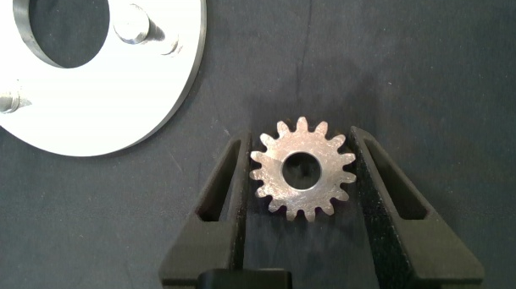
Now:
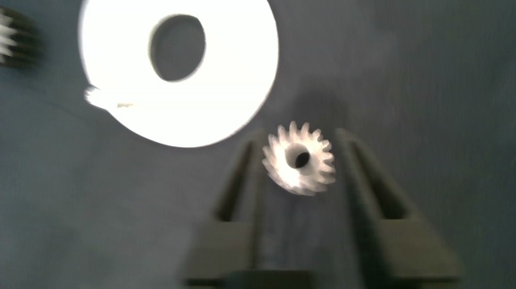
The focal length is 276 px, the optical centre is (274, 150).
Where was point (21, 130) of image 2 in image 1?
out of view
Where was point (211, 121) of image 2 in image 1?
[126, 119]
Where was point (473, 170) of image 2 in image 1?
[514, 167]
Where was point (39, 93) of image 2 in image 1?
out of view
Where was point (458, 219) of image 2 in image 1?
[495, 241]
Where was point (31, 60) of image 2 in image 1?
out of view
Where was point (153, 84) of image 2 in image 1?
[42, 73]
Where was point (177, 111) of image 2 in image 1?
[79, 108]
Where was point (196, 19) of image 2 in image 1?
out of view
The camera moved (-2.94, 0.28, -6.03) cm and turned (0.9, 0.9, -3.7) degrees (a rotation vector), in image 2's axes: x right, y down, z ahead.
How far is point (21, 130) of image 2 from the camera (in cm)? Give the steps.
In image 1: out of view, so can't triangulate
Estimated depth ≈ 22.4 cm
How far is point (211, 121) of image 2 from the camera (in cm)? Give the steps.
In image 1: (126, 119)
Lens distortion: small
Without the rotation = (126, 119) rotated by (-0.9, -0.9, 3.7) degrees = (123, 113)
Parallax in x = 123 - 211 = -88 px
Pixels from centre = 123 - 274 = -151 px
Depth = (focal length · move right - pixels from centre · move ahead) / parallax = (276 · (-2.94) - (-151) · (-6.03)) / (-88) = (-811.44 - 910.53) / (-88) = -1721.97 / (-88) = 19.6 cm
